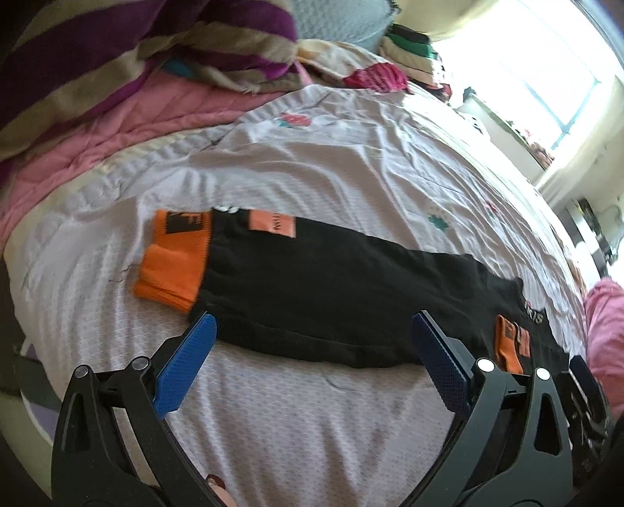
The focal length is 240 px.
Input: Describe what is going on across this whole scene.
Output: A dark garment with orange trim lies spread out on a pale, patterned bed cover, with black gripper jaws in the foreground. Rumpled bedding, including a purple and beige striped piece, is piled at the upper left. Bright light comes through a window at the upper right.
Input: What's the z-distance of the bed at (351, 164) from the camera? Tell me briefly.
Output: 29.6 cm from the camera.
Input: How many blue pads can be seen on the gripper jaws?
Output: Two
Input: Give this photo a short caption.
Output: Garment laid out in a sunlit bedroom
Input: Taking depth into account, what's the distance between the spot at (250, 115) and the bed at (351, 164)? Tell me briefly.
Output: About 17.6 cm apart.
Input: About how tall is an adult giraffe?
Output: About 4.5 to 5.5 metres
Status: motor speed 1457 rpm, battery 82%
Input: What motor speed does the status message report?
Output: The reported motor speed is 1457 rpm.
